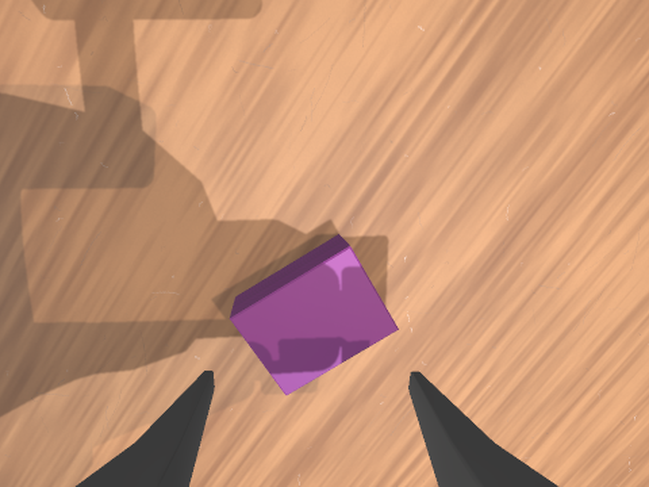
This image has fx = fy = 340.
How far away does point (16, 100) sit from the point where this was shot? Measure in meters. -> approx. 0.126 metres
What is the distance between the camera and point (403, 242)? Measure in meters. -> approx. 0.163 metres
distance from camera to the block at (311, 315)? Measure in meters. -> approx. 0.138 metres
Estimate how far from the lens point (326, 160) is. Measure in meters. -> approx. 0.149 metres
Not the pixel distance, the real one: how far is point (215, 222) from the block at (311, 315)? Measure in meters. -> approx. 0.058 metres
